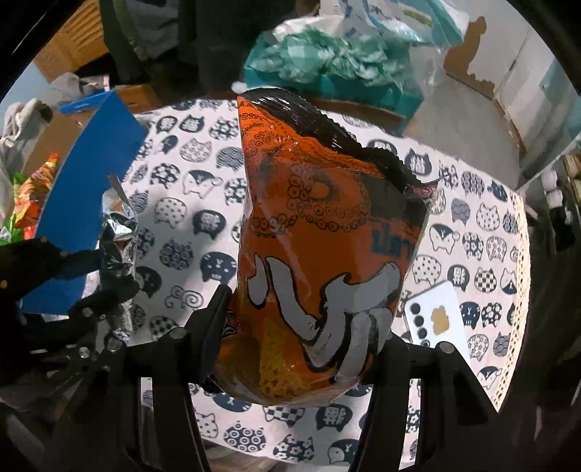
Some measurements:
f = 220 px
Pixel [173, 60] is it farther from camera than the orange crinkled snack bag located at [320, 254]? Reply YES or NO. YES.
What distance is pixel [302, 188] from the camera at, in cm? 6.4 centimetres.
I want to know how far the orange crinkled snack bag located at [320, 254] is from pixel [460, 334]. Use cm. 25.6 centimetres.
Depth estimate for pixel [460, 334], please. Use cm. 17.9 centimetres.
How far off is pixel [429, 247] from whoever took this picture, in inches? 8.8 inches.
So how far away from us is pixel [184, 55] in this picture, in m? 0.406 metres.
